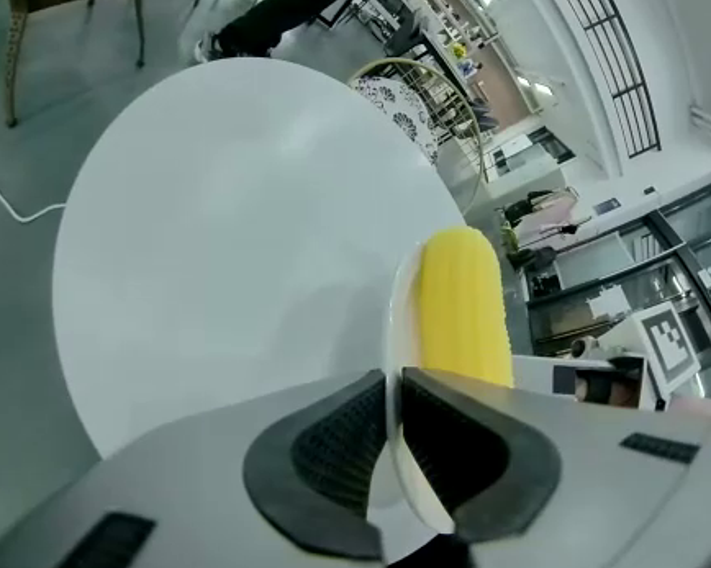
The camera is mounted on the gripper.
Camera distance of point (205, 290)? Approximately 4.7 in.
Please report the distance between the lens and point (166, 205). I'd estimate 4.4 in.
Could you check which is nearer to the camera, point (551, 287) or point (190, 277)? Going with point (190, 277).
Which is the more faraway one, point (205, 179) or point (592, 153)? Farther: point (592, 153)
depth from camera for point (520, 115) It's about 166.7 in away.
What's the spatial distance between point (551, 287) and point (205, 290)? Looks like 190.2 in.
